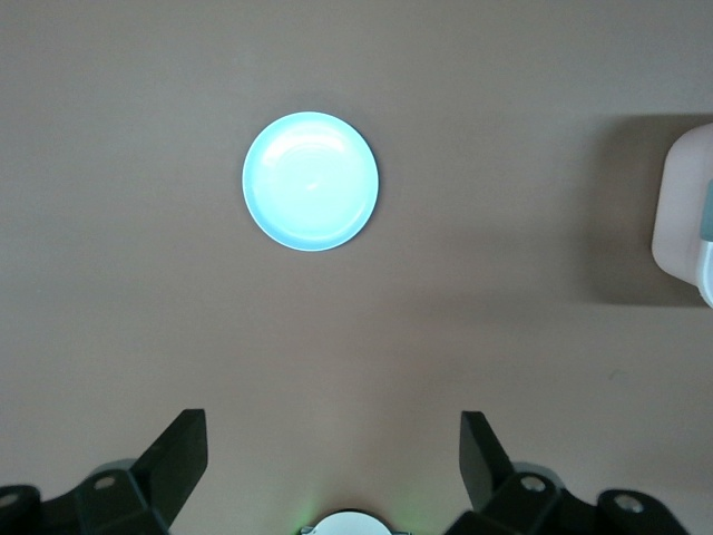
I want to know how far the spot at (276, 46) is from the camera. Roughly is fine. 56 cm
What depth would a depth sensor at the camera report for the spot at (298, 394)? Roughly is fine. 67 cm
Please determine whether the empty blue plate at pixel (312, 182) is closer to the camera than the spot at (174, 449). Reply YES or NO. NO
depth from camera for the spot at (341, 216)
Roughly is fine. 60 cm
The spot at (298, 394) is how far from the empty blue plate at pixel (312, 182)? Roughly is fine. 32 cm
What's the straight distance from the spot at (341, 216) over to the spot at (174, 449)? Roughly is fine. 49 cm
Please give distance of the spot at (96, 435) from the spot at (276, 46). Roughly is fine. 67 cm
